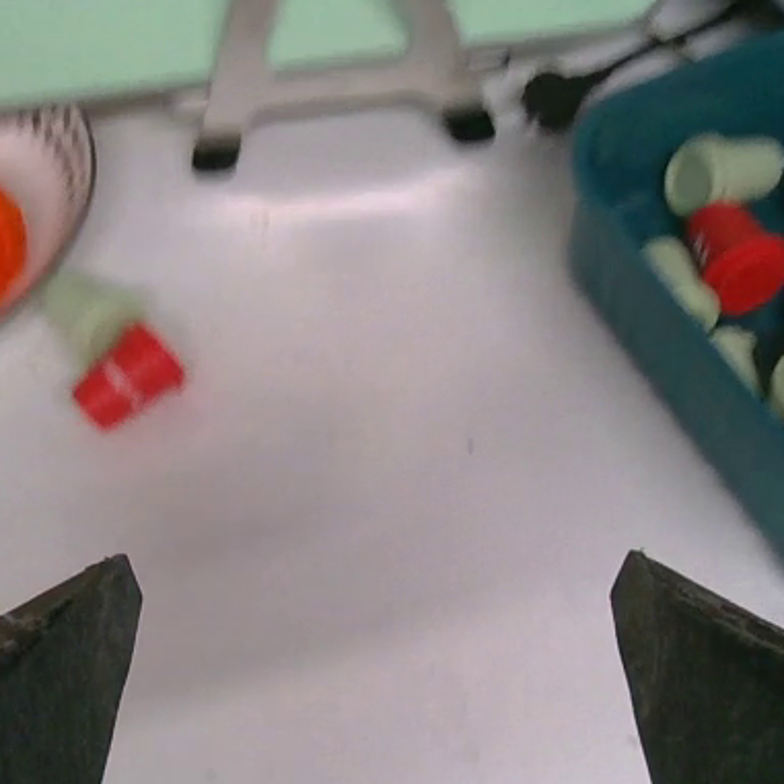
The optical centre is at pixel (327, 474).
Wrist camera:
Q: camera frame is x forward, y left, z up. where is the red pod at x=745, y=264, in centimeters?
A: [32.9, -17.2, 8.7]
